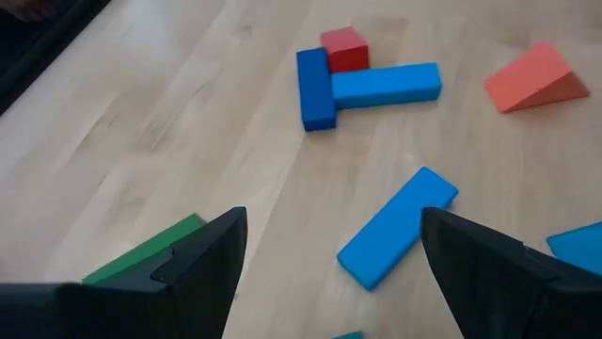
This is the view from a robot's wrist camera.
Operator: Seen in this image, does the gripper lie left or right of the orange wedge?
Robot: left
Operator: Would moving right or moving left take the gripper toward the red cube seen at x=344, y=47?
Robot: right
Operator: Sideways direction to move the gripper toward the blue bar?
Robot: right
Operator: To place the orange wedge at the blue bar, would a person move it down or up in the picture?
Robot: down
